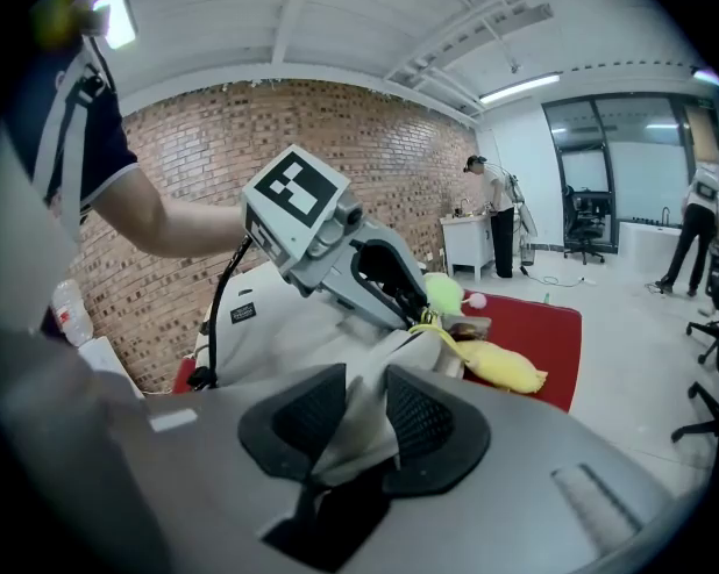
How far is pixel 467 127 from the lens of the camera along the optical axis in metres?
2.147

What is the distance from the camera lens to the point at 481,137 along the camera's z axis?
2216mm

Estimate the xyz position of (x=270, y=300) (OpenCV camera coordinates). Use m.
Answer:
(-0.148, 0.023, 0.277)

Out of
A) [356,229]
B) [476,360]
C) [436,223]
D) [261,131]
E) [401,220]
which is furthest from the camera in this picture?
[436,223]

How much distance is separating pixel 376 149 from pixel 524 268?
7.374ft

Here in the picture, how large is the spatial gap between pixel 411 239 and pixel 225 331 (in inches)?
74.47

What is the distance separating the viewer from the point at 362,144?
1.373 meters

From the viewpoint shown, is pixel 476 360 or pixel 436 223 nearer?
pixel 476 360

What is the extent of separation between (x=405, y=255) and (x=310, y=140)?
5.190ft

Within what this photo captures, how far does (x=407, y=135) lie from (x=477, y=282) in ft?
6.378

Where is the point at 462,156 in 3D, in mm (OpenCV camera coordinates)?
(1633, -2092, 2137)

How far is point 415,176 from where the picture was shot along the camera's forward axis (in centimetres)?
174.0

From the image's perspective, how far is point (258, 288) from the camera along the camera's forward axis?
0.316 metres

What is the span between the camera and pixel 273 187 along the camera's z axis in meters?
0.112

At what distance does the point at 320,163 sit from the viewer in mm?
136

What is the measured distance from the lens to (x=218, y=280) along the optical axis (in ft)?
3.491

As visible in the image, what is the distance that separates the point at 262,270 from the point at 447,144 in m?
2.954

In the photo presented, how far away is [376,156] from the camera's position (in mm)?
1464

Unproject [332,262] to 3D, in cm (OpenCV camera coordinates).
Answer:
(-2.5, -2.3, 16.1)

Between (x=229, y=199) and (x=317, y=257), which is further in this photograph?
(x=229, y=199)

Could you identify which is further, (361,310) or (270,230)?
(361,310)

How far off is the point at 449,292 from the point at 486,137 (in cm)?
395.8

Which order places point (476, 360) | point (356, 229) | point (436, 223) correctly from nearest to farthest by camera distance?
point (476, 360) < point (356, 229) < point (436, 223)
